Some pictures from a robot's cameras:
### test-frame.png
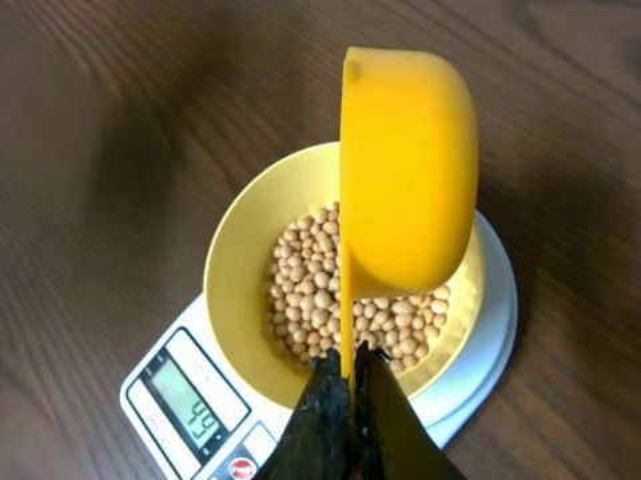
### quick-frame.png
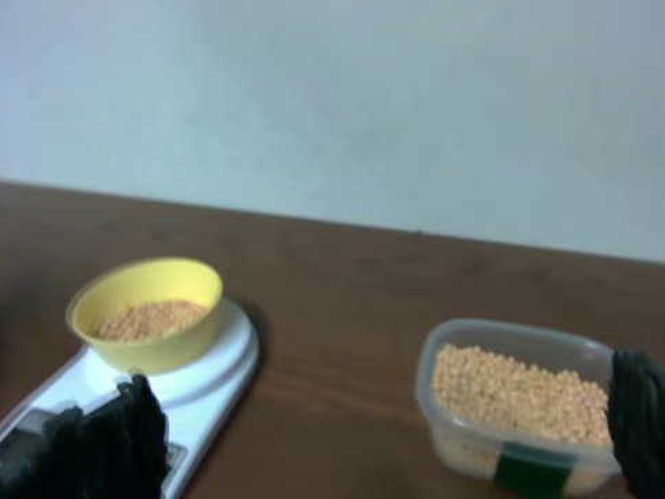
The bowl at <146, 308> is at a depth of 42.9 cm.
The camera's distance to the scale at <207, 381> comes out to 37.4 cm.
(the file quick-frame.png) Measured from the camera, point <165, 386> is 36.8 cm away.
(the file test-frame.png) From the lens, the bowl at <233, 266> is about 20.5 cm away.
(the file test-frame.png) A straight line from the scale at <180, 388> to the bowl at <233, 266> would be 9.3 cm long.
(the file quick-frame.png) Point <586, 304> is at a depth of 51.1 cm.
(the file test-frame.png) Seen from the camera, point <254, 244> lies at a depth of 21.4 cm.
